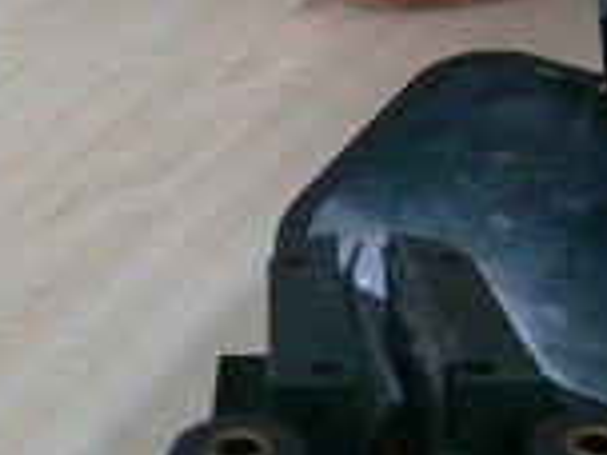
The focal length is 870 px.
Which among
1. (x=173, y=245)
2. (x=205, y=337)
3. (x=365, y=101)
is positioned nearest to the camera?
(x=205, y=337)

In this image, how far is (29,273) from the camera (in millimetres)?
255

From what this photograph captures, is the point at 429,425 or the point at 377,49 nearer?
the point at 429,425

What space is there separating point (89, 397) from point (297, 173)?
0.099m

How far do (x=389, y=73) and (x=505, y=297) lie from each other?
8.54 inches

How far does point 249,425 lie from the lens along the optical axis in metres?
0.074

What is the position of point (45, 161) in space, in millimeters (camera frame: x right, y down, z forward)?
(-87, -22, 291)

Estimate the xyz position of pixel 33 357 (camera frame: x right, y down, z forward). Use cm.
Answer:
(-7.3, 3.5, 23.3)

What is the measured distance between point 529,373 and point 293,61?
26.0 centimetres

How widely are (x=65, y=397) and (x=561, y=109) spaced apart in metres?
0.143

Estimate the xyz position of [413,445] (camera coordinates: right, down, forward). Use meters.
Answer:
(0.010, 0.021, 0.082)

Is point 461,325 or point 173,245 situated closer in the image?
point 461,325

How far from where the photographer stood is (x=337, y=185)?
0.140 meters

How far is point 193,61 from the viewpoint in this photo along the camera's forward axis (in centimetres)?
32.9

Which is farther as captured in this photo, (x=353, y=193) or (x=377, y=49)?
(x=377, y=49)

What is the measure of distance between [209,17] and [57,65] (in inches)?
2.48

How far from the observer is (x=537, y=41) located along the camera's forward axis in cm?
32.8

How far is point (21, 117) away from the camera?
308 millimetres

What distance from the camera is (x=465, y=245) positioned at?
0.120 m

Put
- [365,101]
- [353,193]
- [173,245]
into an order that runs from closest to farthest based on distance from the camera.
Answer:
[353,193], [173,245], [365,101]

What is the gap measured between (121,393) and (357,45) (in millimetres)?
168

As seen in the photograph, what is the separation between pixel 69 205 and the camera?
0.275 meters

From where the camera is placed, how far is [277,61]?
32.6 centimetres
